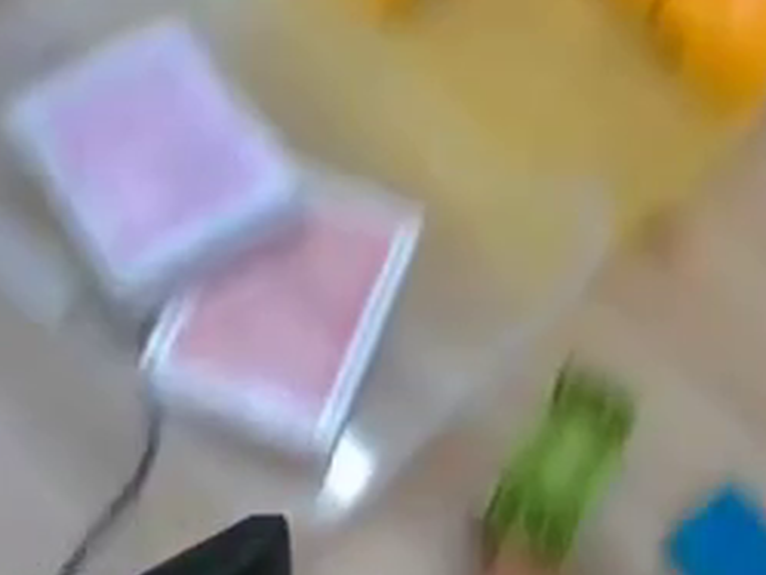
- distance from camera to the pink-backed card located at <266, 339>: 0.322 metres
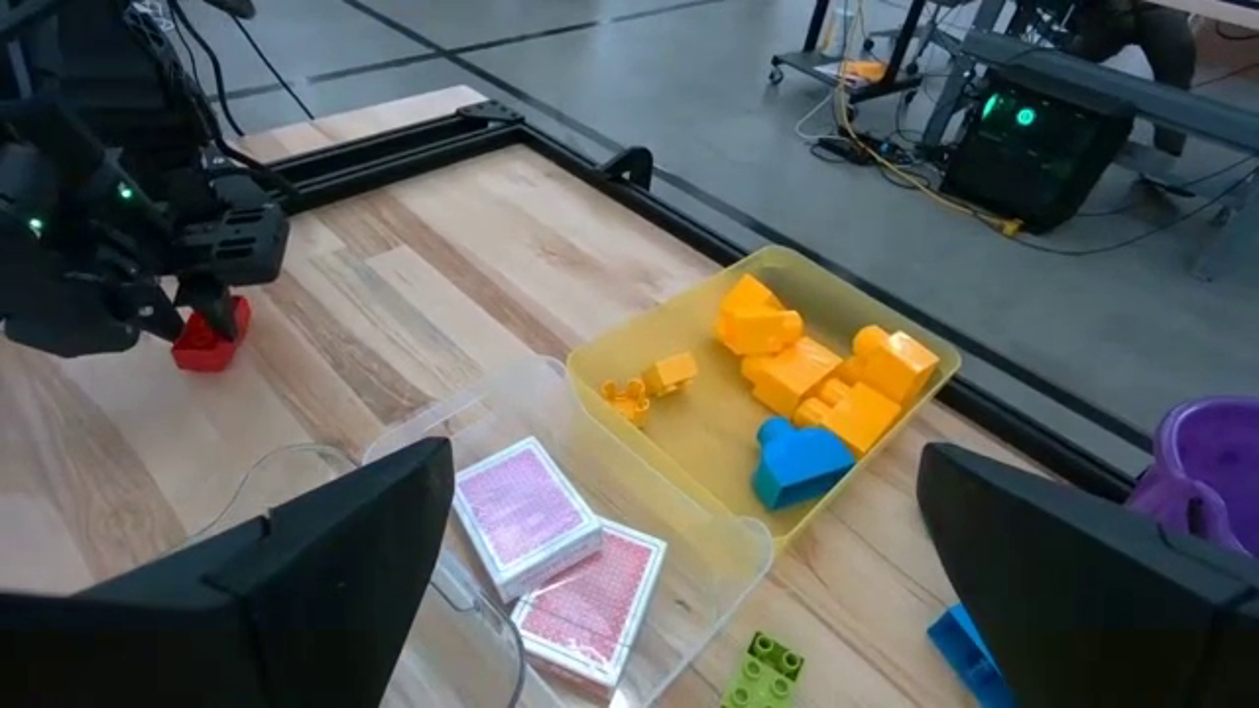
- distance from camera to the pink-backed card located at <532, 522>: 0.373 metres
